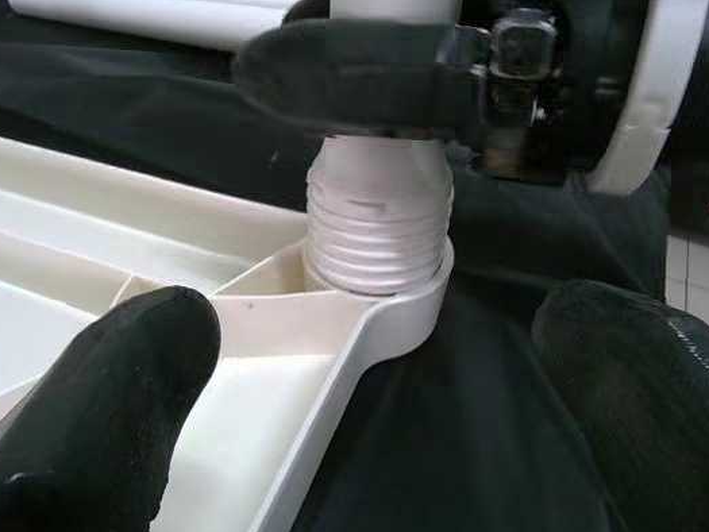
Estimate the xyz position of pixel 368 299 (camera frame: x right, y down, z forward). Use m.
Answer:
(0.005, 0.012, 0.197)

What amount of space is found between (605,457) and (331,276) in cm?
13.1

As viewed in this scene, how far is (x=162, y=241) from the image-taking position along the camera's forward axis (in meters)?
0.264

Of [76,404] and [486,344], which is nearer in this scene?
[76,404]

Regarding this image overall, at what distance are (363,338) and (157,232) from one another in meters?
0.131

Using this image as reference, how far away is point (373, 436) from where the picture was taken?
19.4 centimetres

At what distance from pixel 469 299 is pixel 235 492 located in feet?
0.433

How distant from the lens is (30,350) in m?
0.212

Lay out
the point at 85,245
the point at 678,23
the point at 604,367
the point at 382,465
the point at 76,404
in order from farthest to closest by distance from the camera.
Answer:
1. the point at 85,245
2. the point at 382,465
3. the point at 678,23
4. the point at 604,367
5. the point at 76,404

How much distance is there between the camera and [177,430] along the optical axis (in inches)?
3.28

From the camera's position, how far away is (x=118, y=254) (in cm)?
25.6

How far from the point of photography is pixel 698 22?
0.112m

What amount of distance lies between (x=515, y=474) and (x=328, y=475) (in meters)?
0.063

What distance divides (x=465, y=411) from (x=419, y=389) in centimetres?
1.9

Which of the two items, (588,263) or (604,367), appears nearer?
(604,367)

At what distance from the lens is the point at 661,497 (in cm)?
6.8

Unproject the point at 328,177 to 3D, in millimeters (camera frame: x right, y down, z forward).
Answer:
(-8, -30, 181)

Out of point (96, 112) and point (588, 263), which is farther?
point (96, 112)

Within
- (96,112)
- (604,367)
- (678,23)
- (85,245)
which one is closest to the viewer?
(604,367)

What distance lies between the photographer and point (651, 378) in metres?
0.072

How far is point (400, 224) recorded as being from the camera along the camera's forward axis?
0.184m

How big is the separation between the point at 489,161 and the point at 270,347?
4.15 inches

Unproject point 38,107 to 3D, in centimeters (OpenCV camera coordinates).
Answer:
(-22.4, -11.3, 37.5)
